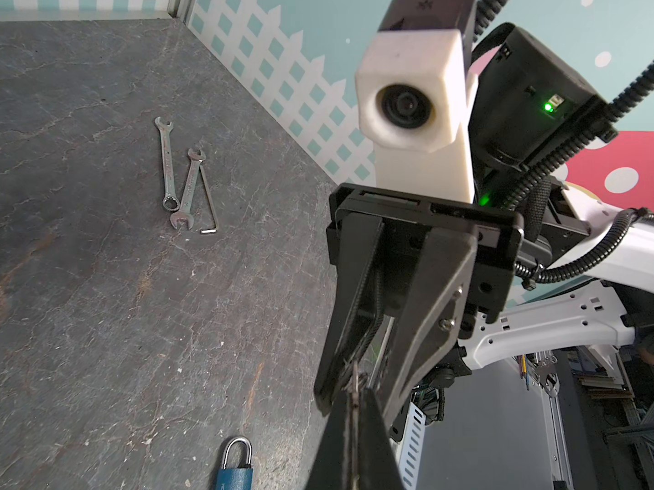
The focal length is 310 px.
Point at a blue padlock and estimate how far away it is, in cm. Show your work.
Location: (232, 479)
Endpoints: (217, 474), (252, 478)
Apparent span = √((252 − 217)² + (478 − 474)²) = 35 px
True span ≈ 3.5 cm
Depth = focal length × true span / apparent span = 310 × 3.5 / 35 = 31.0 cm
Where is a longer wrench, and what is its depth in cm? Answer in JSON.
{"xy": [168, 202], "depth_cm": 42.9}
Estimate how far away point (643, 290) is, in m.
0.325
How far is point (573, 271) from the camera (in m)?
0.250
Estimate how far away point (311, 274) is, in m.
0.529
